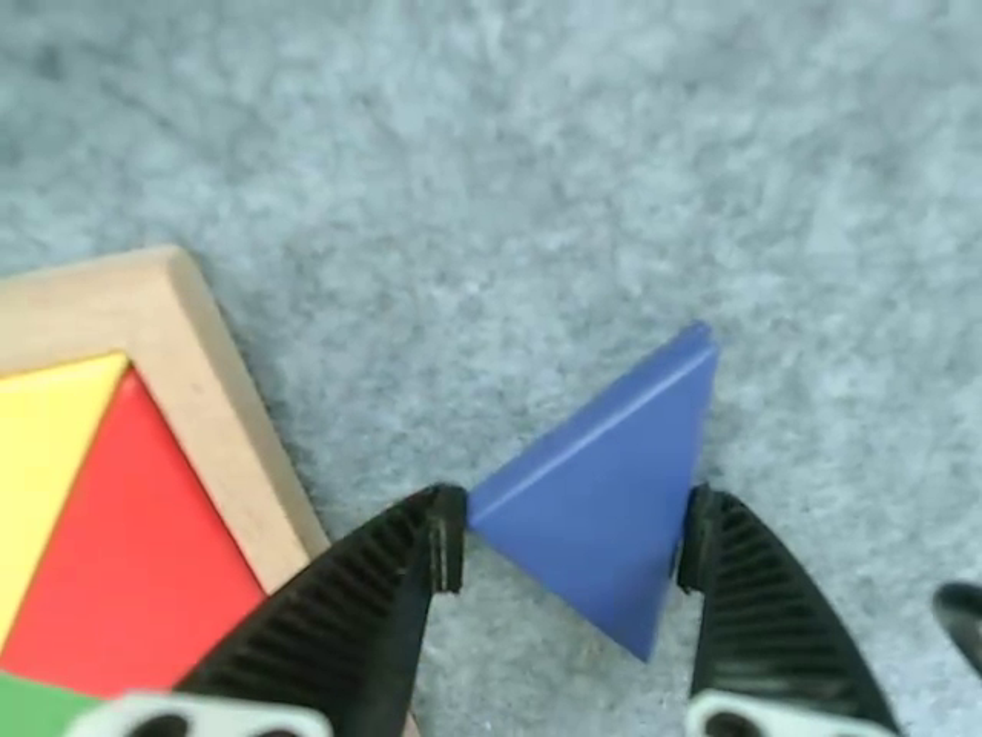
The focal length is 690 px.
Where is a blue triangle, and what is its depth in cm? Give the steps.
Location: (585, 510)
Opposite edges: (520, 455), (688, 495)
Size in pixels = √((688 - 520)² + (495 - 455)²) = 173 px
True size ≈ 2.7 cm
Distance = focal length × true size / size in pixels = 690 × 2.7 / 173 = 10.8 cm
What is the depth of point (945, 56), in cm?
8.2
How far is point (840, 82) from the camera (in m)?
0.08
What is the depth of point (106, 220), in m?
0.09
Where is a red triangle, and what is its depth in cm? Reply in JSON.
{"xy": [144, 579], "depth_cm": 10.6}
